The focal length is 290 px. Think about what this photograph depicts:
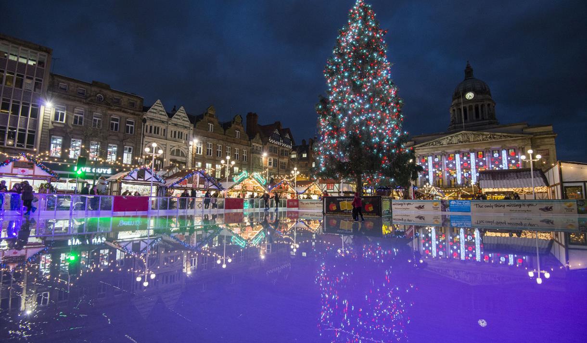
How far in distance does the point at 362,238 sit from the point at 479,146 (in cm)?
7331

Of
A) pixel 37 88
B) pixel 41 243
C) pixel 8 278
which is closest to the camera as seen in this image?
pixel 8 278

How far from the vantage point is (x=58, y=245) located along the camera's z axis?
7.21 metres

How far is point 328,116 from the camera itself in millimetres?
22641

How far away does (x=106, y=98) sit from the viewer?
34.3 metres

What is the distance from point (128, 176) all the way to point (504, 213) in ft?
98.6

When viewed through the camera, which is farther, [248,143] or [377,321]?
[248,143]

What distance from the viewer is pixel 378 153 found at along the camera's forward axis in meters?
22.1

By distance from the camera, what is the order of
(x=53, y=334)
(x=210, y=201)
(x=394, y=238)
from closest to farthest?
(x=53, y=334) → (x=394, y=238) → (x=210, y=201)

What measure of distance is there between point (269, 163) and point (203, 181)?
1110 inches

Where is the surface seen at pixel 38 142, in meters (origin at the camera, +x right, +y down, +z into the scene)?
(-25.31, -2.86, 28.67)

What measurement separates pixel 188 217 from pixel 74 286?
14.8 m

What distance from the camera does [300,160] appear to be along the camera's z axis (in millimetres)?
69250

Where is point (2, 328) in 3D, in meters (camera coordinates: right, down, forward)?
(-2.78, 1.50, 2.76)

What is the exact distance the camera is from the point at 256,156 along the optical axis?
5297 centimetres

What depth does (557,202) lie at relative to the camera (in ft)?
68.0

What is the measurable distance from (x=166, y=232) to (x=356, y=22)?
66.3ft

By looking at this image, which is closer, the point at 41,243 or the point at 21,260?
the point at 21,260

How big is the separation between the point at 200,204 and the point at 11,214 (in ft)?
36.1

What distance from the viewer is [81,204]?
52.9ft

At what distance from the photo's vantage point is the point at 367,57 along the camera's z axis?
21875 mm

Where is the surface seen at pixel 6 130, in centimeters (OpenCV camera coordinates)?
(-2672, -380, 2688)

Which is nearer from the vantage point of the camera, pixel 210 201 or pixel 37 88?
pixel 210 201
